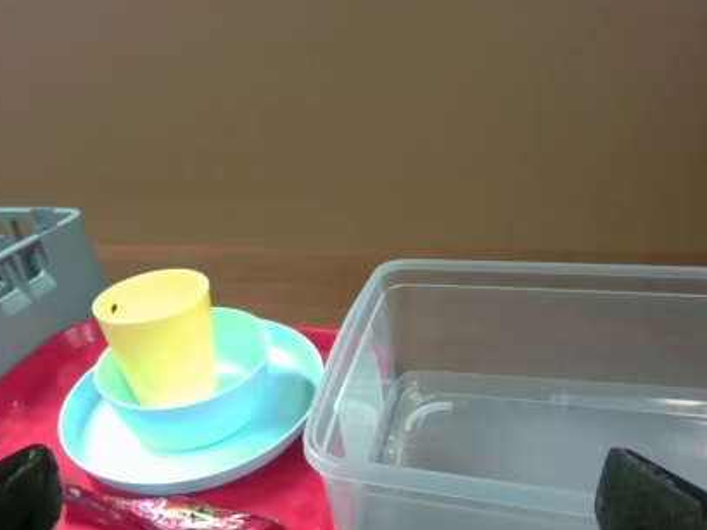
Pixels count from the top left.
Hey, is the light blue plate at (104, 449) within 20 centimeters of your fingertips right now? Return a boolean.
false
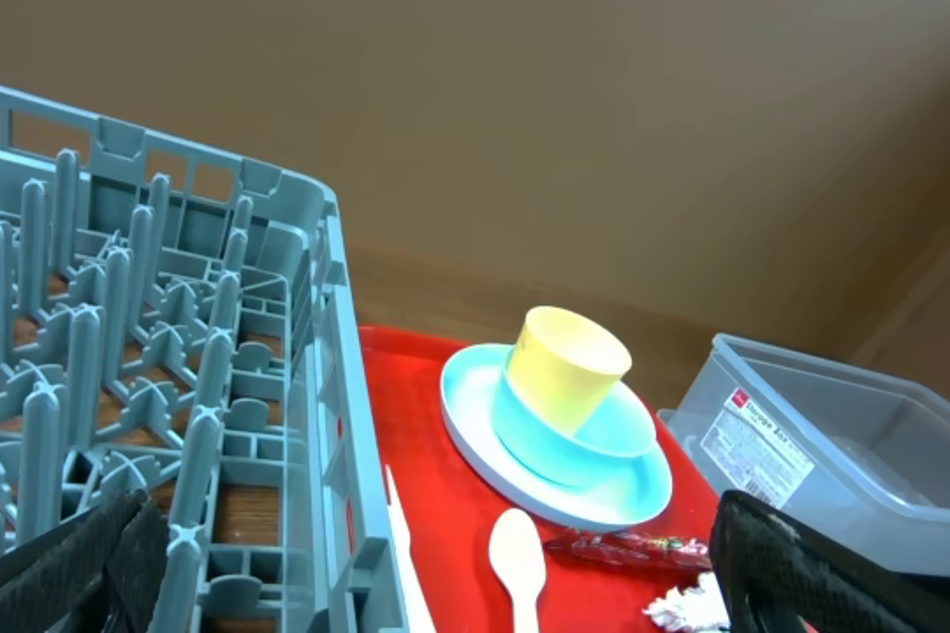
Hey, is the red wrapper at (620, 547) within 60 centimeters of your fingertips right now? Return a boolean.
true
